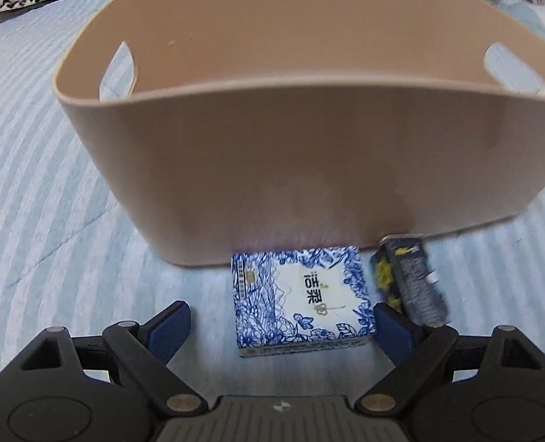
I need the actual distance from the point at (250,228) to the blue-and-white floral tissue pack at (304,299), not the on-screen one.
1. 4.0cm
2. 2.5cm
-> 1
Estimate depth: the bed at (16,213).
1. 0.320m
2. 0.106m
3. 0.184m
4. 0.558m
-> 3
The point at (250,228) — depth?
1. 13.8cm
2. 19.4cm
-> 1
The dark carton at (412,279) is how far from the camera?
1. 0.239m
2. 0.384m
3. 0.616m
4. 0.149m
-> 4
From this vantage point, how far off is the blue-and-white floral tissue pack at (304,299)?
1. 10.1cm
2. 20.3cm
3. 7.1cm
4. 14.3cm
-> 4
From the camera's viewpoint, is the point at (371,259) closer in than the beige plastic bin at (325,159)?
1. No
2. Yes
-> 1
